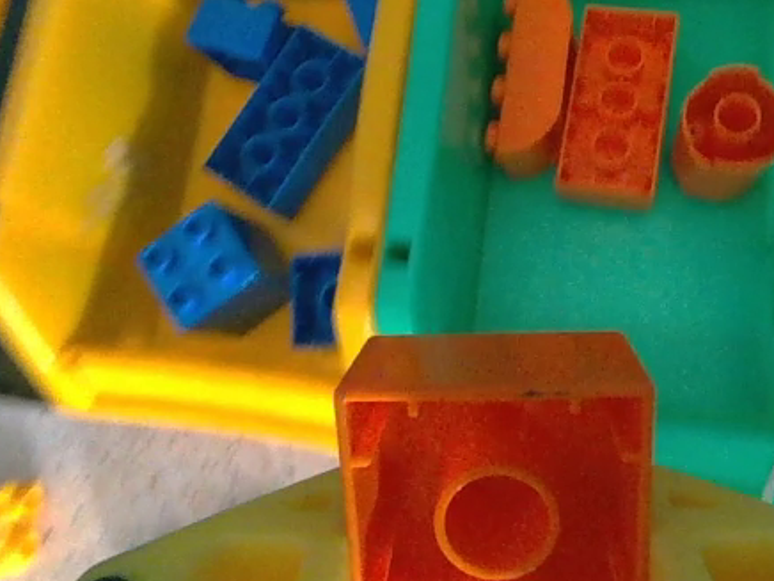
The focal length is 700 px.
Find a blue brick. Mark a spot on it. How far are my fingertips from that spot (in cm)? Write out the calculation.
Where the fingertips would meet: pixel (501, 503), depth ≈ 9.3 cm
Blue brick: pixel (277, 150), depth ≈ 24.3 cm
Forward = object depth - fingertip depth = 24.3 - 9.3 = 15.0 cm
Right of the fingertips ≈ -7.6 cm
Down from the fingertips ≈ -6.8 cm
Distance = √(forward² + right² + down²) = √(15.0² + (-7.6)² + (-6.8)²) = 18.1 cm
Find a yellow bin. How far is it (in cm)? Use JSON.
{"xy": [116, 118], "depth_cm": 23.1}
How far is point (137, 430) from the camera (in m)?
0.262
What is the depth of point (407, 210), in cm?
17.5
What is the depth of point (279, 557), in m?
0.070
